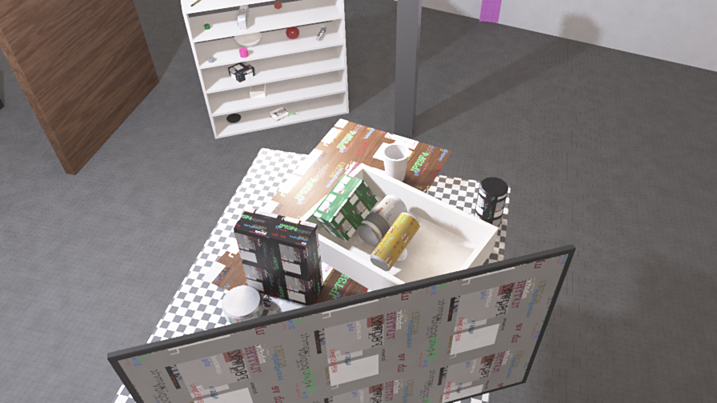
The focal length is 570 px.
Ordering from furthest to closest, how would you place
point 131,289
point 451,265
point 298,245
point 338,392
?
point 131,289, point 451,265, point 298,245, point 338,392

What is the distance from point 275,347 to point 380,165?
35.34 inches

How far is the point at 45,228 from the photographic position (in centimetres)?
261.8

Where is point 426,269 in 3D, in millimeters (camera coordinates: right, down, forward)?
(152, 154, 1285)

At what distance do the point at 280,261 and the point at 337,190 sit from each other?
0.240m

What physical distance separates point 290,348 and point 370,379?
16.9cm

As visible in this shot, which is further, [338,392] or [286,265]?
[286,265]

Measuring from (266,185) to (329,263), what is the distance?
327 mm

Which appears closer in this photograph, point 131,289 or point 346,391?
point 346,391

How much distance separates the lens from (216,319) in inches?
47.63

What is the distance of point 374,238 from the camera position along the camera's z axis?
4.289 ft

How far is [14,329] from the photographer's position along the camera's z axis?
7.335ft

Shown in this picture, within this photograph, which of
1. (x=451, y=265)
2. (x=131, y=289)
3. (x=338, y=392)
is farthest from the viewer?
(x=131, y=289)

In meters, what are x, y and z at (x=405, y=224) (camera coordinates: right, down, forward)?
(0.103, 0.050, 1.260)

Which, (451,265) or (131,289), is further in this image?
(131,289)

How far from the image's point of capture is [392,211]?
4.373ft

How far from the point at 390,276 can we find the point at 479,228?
253mm

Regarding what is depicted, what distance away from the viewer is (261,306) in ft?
3.929

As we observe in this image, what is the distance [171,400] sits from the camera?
726 millimetres

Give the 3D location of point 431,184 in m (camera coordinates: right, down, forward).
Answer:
(0.191, -0.045, 1.487)

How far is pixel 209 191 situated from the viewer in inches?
108.82

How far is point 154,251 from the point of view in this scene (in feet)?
8.207

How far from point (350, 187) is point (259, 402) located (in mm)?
596
